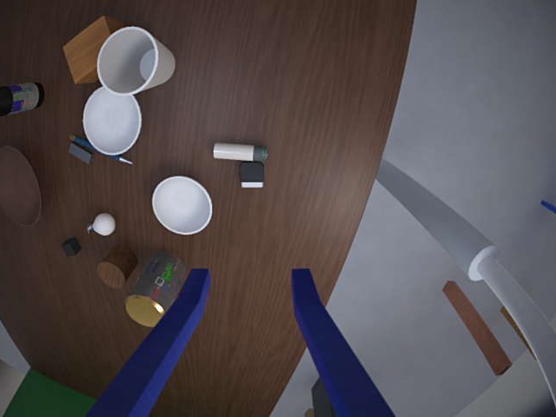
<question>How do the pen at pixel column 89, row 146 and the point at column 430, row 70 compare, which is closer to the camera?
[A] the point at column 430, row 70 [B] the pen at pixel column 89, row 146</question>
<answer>B</answer>
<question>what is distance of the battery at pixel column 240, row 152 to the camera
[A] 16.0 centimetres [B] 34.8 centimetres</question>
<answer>B</answer>
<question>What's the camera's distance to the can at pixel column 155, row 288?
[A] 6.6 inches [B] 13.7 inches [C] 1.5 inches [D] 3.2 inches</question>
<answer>B</answer>
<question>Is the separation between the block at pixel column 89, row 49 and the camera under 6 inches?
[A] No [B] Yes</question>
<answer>A</answer>
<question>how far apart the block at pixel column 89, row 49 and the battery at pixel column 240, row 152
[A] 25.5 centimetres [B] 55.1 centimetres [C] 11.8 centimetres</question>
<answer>A</answer>
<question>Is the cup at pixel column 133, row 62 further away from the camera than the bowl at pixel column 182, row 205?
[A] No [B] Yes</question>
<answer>A</answer>
